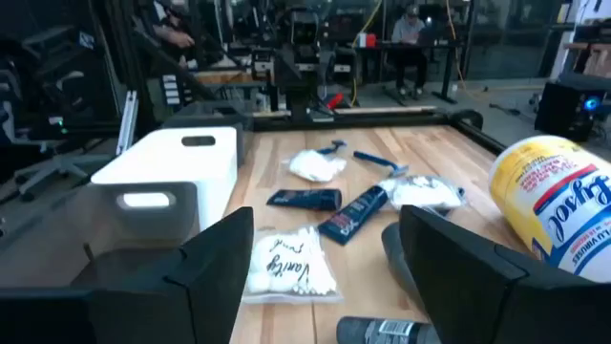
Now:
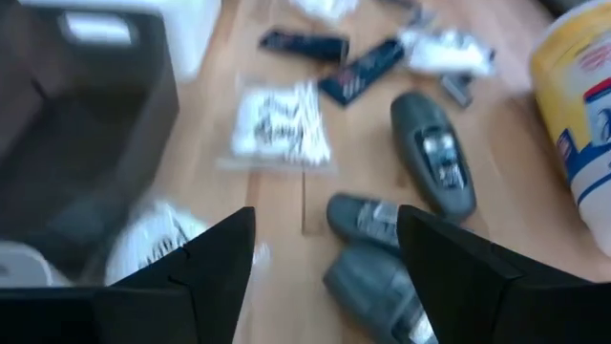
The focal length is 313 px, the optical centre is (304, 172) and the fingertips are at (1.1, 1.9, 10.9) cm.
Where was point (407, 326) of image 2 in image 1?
out of view
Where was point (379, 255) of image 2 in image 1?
out of view
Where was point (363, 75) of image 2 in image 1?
[355, 216]
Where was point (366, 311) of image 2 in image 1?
out of view
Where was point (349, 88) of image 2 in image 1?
[345, 227]
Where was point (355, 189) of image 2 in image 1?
[361, 314]
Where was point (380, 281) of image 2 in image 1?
out of view
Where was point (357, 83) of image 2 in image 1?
[351, 223]
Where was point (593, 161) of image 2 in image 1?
[563, 259]
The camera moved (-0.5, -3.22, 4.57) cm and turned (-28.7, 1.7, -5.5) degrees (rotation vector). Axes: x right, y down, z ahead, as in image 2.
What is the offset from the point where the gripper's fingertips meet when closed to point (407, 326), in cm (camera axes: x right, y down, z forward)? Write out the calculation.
In image 1: out of view, so can't triangulate
Estimated depth ≈ 16.1 cm
Right of the camera = (x - centre x) · depth / focal length = (407 - 304) · 16.1 / 313 = 5.3 cm
Down from the camera = (y - centre y) · depth / focal length = (326 - 172) · 16.1 / 313 = 7.9 cm
From the fingertips = (right, down, depth) - fingertips = (5.3, 7.9, 16.1) - (1.1, 1.9, 10.9) = (4.2, 6.0, 5.2) cm
Between the fingers? no
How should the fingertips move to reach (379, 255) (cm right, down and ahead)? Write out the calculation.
In image 1: out of view, so can't triangulate
Estimated depth ≈ 18.4 cm
Right of the camera = (x - centre x) · depth / focal length = (379 - 304) · 18.4 / 313 = 4.4 cm
Down from the camera = (y - centre y) · depth / focal length = (255 - 172) · 18.4 / 313 = 4.9 cm
From the fingertips = (right, down, depth) - fingertips = (4.4, 4.9, 18.4) - (1.1, 1.9, 10.9) = (3.3, 3.0, 7.5) cm
Between the fingers? no
